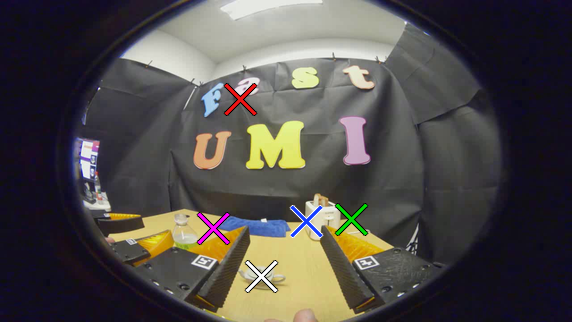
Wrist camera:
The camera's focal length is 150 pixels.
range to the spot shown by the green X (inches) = 30
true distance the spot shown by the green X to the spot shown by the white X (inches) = 27
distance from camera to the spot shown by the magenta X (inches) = 26
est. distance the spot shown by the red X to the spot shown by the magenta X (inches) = 41
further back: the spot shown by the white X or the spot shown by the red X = spot shown by the red X
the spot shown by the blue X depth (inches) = 28
